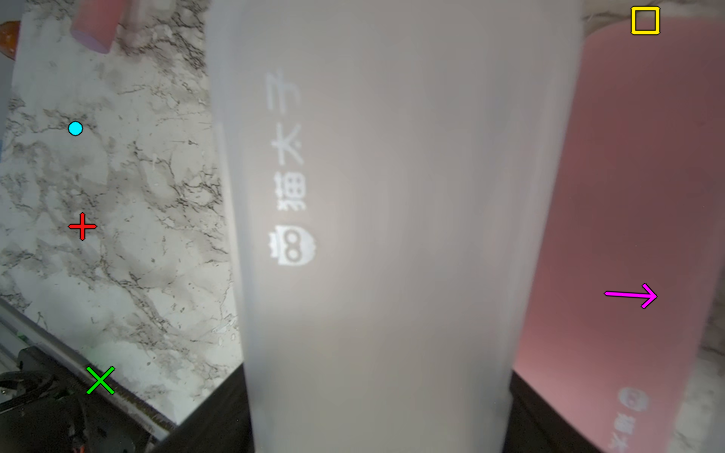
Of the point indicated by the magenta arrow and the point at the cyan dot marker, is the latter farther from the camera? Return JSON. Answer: {"result": true}
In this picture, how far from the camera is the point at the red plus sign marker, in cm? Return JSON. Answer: {"result_cm": 27.0}
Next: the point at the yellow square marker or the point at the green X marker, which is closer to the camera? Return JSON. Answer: {"result": "point at the yellow square marker"}
